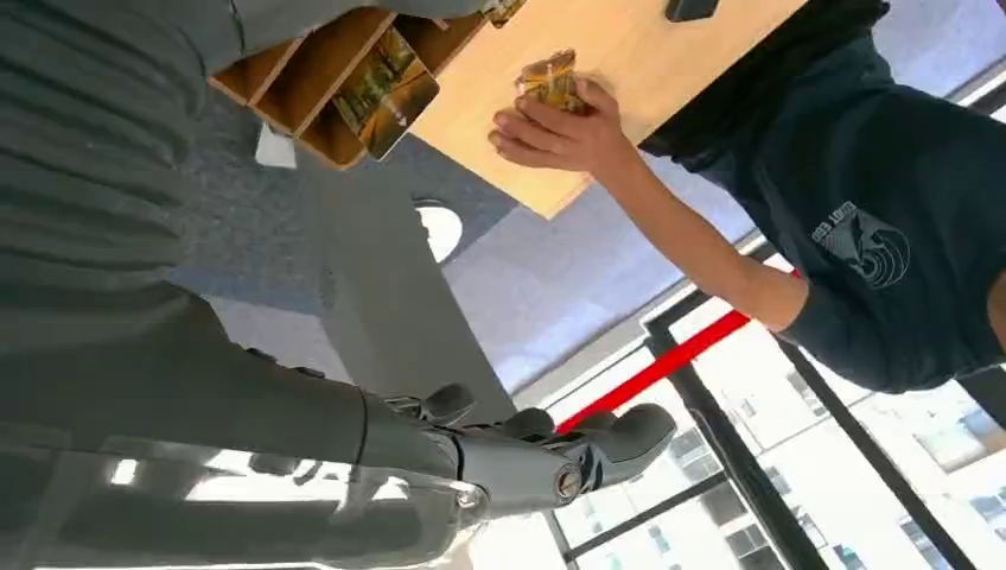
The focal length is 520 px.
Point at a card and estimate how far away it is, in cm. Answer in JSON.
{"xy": [389, 89], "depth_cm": 27.4}
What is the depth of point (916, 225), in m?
0.643
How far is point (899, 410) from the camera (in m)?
2.584
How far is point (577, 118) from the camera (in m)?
0.516
